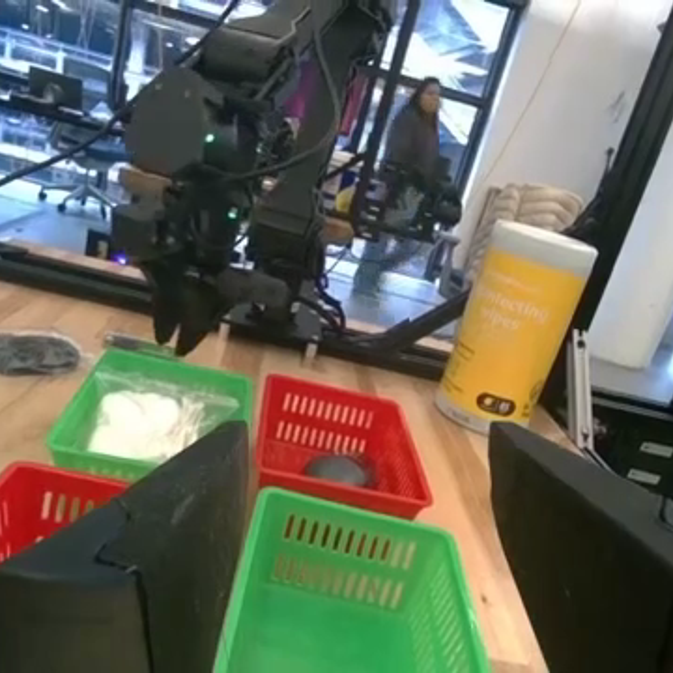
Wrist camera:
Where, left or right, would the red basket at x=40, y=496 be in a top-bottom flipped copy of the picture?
left
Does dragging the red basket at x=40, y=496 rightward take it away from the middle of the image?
no
